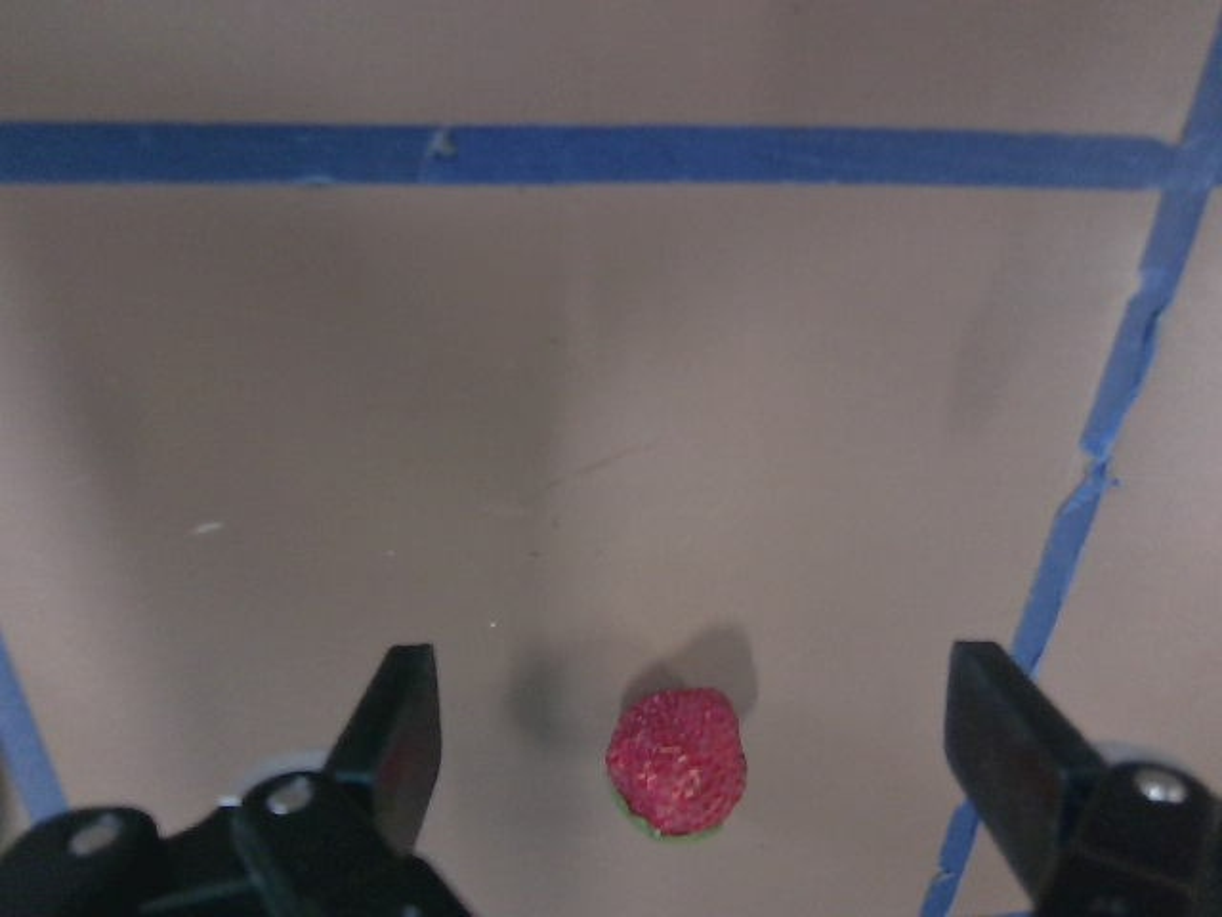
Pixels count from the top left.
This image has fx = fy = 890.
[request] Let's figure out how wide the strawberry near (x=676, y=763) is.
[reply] 0.029 meters.
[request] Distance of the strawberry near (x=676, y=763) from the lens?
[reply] 0.191 meters.
